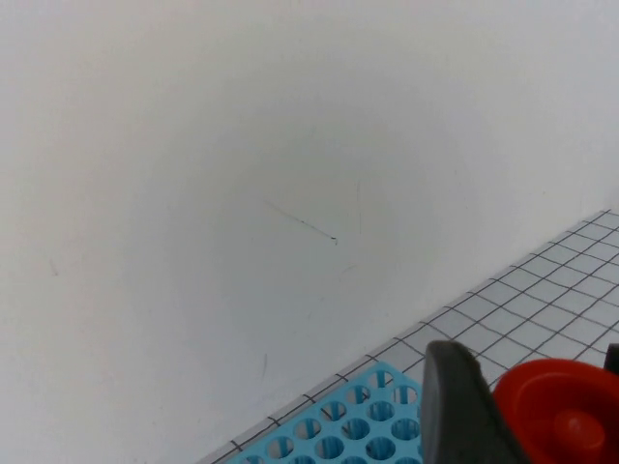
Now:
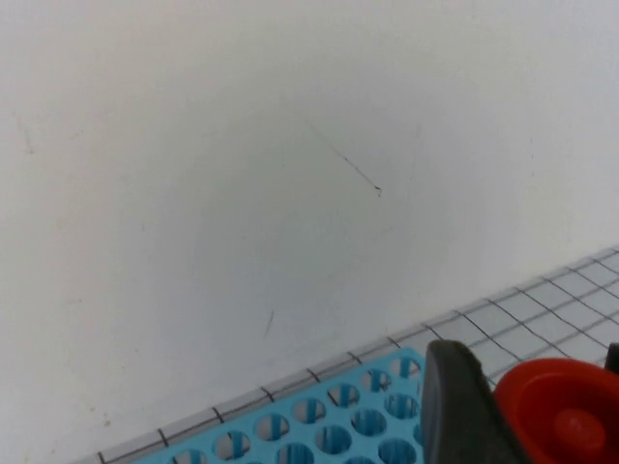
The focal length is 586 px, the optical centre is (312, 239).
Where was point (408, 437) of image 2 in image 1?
[388, 434]
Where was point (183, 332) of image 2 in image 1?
[195, 383]
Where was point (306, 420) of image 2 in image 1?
[307, 437]
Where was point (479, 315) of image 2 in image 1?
[441, 322]
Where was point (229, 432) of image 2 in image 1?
[247, 457]
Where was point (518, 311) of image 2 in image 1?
[474, 312]
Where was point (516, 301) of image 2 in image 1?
[471, 303]
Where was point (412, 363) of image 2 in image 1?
[387, 375]
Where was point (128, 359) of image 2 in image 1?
[155, 413]
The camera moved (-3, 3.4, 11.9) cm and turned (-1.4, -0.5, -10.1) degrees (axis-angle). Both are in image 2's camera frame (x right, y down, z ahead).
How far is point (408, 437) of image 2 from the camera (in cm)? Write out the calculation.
Same point in image 1: (388, 434)
Lens distortion: small
Without the rotation = (388, 434) rotated by (1.4, 0.5, 10.1) degrees = (359, 429)
Shift in x = 359 − 408 = -49 px
Pixels from centre = 359 − 312 = 47 px
Depth = (focal length × move right − pixels from centre × move ahead) / shift = (586 × (-3) − 47 × 11.9) / (-49) = (-1758 − 559.3) / (-49) = -2317.3 / (-49) = 47.3 cm
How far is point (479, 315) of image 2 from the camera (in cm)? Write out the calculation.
Same point in image 1: (441, 322)
Lens distortion: small
Without the rotation = (441, 322) rotated by (1.4, 0.5, 10.1) degrees = (431, 329)
Shift in x = 431 − 479 = -48 px
Pixels from centre = 431 − 312 = 119 px
Depth = (focal length × move right − pixels from centre × move ahead) / shift = (586 × (-3) − 119 × 11.9) / (-48) = (-1758 − 1416.1) / (-48) = -3174.1 / (-48) = 66.1 cm
